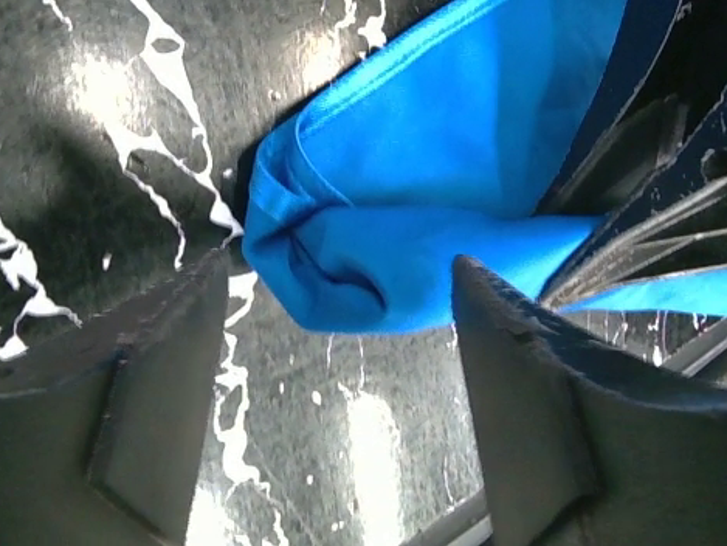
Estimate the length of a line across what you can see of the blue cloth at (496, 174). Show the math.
Real span ≈ 8.9 cm
Edges: (404, 35), (557, 265)
Span in the image = √((557 − 404)² + (265 − 35)²) = 276 px
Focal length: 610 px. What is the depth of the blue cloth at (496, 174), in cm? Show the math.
Distance from the camera = focal length × real span / span in the image = 610 × 8.9 / 276 = 19.7 cm
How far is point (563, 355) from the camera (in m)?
0.087
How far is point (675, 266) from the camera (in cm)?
21.4
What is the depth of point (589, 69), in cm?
24.4
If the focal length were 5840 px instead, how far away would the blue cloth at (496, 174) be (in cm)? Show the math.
Distance from the camera = focal length × real span / span in the image = 5840 × 8.9 / 276 = 188.3 cm
